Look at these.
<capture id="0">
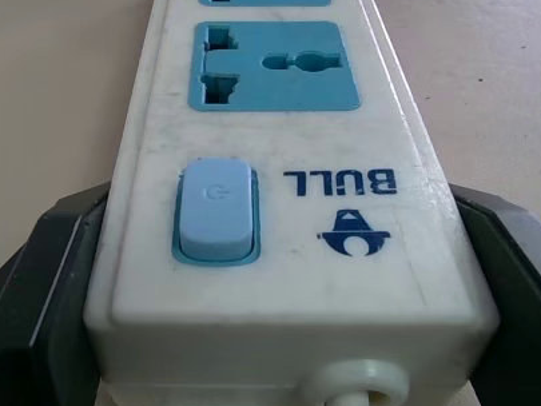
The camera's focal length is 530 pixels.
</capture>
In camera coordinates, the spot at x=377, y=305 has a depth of 74 mm.
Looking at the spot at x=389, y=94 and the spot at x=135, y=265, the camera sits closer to the spot at x=135, y=265.
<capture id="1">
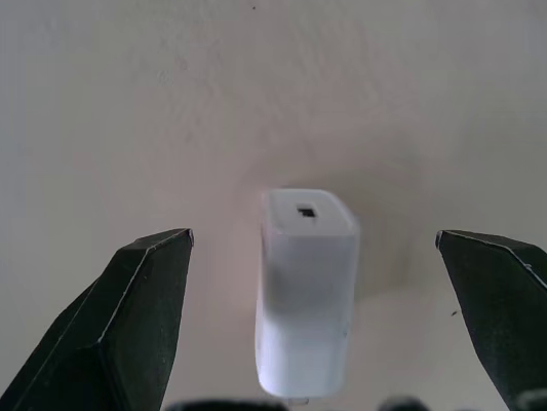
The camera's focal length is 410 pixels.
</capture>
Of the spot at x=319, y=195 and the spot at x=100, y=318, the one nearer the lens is the spot at x=100, y=318.
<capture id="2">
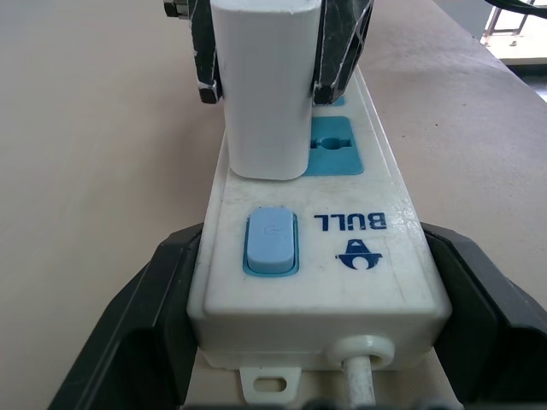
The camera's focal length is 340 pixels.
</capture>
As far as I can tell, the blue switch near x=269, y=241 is 82 mm from the camera.
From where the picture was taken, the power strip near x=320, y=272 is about 79 mm away.
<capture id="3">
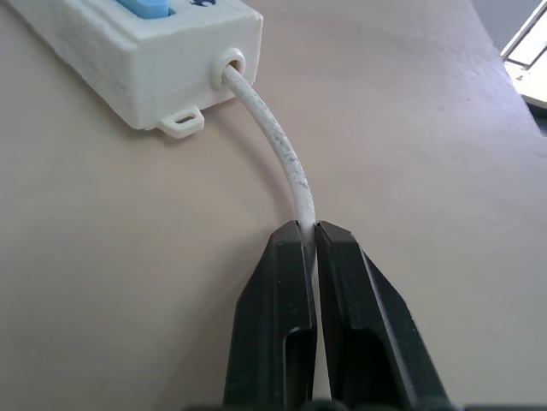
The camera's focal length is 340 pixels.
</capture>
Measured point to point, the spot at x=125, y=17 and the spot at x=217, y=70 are 33 mm apart.
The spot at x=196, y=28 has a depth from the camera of 109 mm.
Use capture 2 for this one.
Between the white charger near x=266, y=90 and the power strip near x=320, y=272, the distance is 45 mm.
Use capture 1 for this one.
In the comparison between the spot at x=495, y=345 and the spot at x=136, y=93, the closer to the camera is the spot at x=495, y=345.
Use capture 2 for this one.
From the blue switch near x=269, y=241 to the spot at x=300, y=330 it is 21 mm.
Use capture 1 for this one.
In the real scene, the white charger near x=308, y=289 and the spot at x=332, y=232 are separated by 15 mm, point to point.
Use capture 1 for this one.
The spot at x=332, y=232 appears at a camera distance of 92 mm.
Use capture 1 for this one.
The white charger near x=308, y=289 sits 97 mm from the camera.
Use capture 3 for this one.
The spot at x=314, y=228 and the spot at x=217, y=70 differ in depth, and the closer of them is the spot at x=314, y=228.
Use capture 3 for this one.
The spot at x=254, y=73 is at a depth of 137 mm.
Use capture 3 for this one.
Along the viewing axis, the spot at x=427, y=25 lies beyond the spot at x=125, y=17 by 161 mm.
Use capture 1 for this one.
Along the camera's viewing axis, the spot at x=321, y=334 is 104 mm out.
